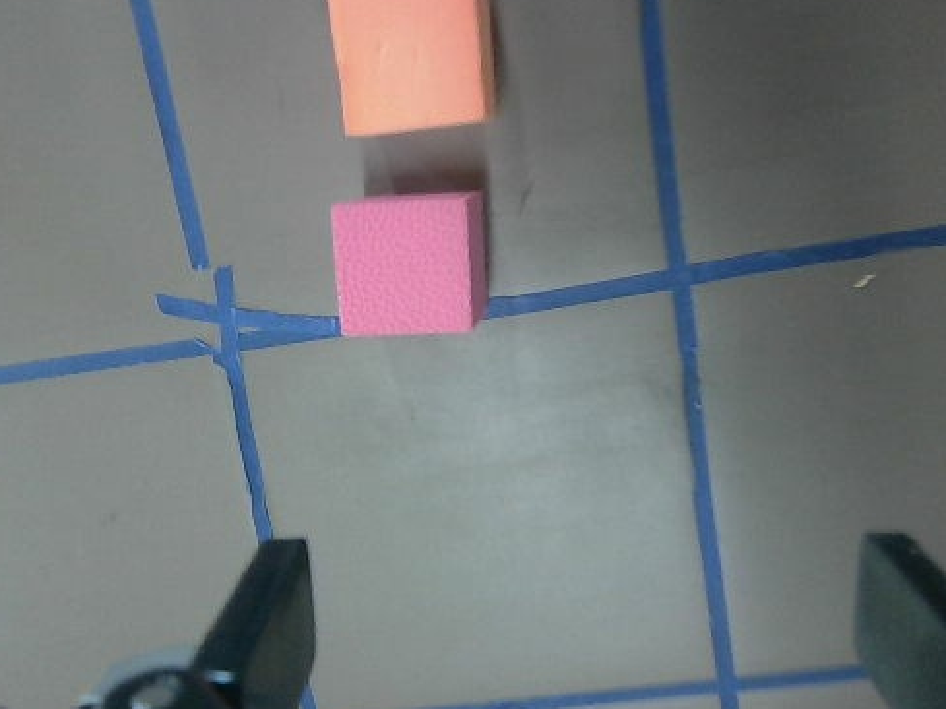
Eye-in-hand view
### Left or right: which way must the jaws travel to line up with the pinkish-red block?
left

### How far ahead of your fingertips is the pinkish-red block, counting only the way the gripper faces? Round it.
approx. 24 centimeters

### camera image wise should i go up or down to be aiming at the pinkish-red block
up

